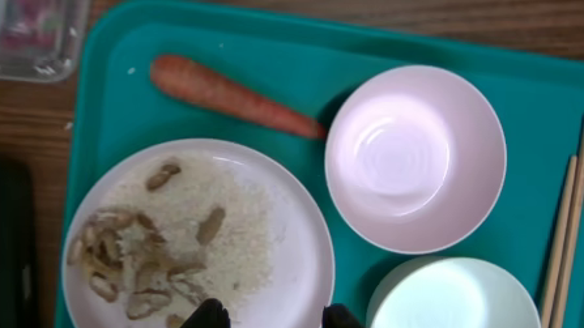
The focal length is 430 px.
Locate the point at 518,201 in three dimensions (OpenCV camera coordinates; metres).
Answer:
(0.175, 0.029, 0.332)

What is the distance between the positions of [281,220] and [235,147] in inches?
2.50

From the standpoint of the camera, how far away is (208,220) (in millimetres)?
296

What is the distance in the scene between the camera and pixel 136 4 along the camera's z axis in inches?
11.12

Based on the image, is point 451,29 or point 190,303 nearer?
point 190,303

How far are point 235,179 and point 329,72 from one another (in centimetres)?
10.4

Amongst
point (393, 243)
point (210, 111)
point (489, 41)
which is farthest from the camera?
point (489, 41)

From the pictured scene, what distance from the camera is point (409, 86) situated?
293 mm

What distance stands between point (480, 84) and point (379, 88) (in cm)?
9.4

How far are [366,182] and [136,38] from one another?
0.634 ft

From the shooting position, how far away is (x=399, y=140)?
1.030 ft

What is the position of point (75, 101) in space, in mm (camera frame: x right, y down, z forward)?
(-154, -45, 296)

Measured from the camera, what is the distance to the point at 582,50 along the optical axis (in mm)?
335

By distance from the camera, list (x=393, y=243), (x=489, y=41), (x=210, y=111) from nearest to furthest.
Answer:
(x=393, y=243) → (x=210, y=111) → (x=489, y=41)

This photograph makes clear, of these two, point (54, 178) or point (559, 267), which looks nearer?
point (54, 178)

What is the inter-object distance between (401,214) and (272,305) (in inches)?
4.57

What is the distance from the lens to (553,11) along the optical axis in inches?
13.02

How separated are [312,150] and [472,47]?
136mm

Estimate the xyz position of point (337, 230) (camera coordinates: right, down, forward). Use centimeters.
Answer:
(3.4, 5.0, 31.9)

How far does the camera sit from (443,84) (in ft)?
0.922

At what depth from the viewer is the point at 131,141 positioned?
0.298 meters

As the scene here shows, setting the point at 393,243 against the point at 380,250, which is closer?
the point at 393,243

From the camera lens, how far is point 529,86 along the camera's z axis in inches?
12.96
